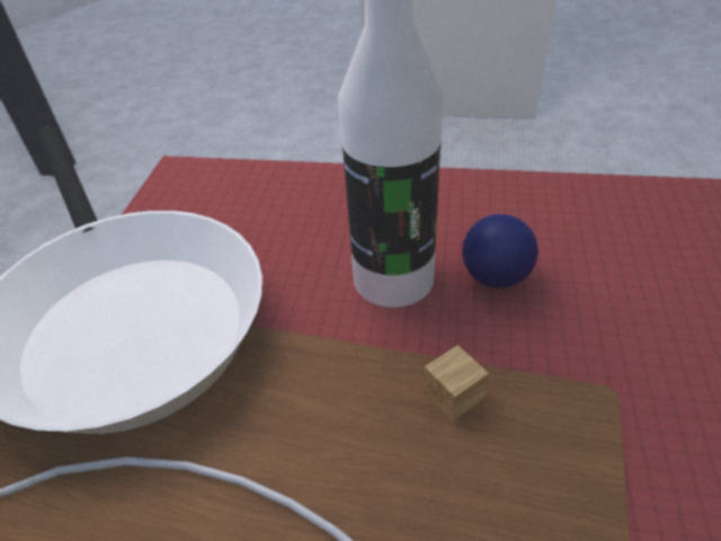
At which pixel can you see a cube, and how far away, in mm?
(455, 382), 414 mm

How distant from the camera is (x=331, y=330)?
50.1 cm

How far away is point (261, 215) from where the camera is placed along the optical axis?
624 mm

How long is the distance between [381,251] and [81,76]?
2340mm

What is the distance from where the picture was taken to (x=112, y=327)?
1.668ft

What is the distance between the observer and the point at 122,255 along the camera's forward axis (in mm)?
563

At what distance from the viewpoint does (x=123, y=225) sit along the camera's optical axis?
558 millimetres

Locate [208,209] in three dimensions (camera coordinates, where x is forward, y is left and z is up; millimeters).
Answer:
(637, 168, 68)

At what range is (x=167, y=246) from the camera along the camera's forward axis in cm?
56.5

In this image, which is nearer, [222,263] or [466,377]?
[466,377]

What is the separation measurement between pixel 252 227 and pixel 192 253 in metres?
0.076

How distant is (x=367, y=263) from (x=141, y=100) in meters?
1.974

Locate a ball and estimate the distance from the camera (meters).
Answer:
(499,250), 0.482 meters

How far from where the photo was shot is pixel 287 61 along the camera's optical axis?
2346mm

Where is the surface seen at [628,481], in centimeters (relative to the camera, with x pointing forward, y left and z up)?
(39.1, -18.2, -14.4)

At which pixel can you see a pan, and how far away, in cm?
(119, 313), 52.0 cm

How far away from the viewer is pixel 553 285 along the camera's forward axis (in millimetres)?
526

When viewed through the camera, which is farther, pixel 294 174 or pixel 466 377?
pixel 294 174

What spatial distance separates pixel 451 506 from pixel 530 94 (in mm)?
1714

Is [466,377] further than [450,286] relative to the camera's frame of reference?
No
